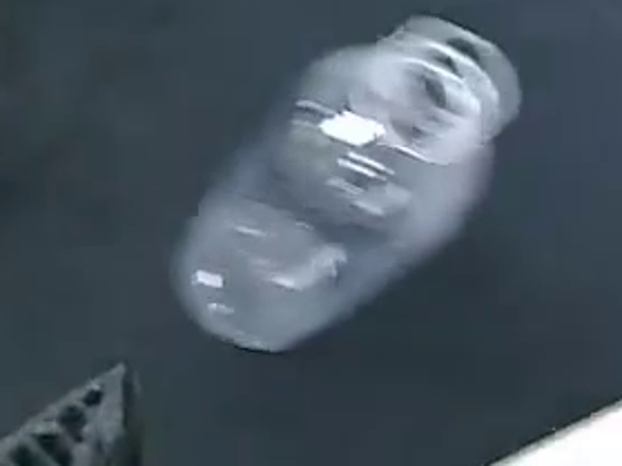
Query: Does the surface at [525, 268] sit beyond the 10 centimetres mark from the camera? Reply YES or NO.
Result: YES.
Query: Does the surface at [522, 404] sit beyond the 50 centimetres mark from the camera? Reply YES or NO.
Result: NO.
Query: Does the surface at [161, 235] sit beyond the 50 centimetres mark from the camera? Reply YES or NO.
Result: NO.
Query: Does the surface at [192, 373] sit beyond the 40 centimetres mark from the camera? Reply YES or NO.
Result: NO.
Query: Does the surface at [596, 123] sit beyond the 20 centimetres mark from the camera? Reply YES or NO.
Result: YES.
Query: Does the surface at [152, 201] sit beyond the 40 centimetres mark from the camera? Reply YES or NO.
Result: NO.
